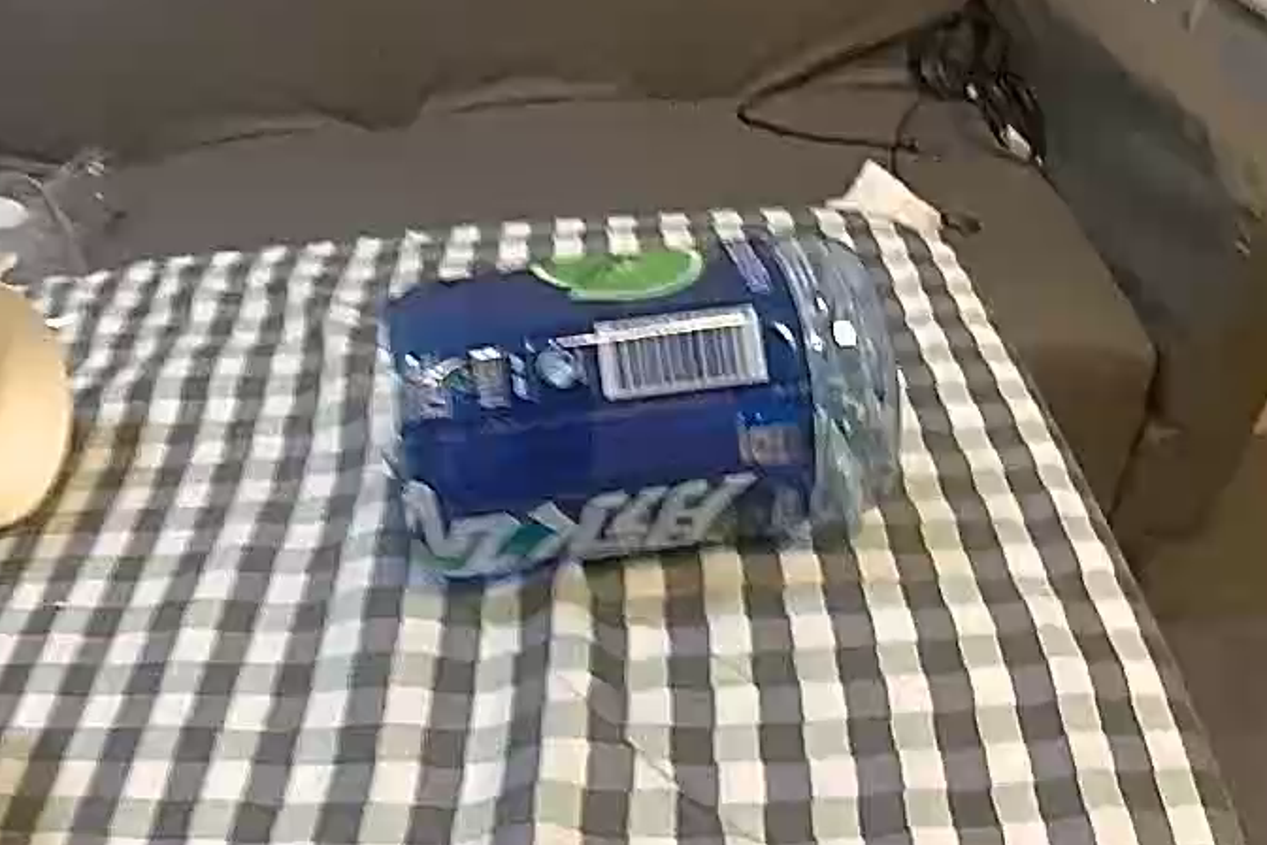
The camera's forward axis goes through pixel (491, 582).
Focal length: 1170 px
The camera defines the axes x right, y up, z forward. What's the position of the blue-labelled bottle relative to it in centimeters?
(3.7, 4.0, 24.2)
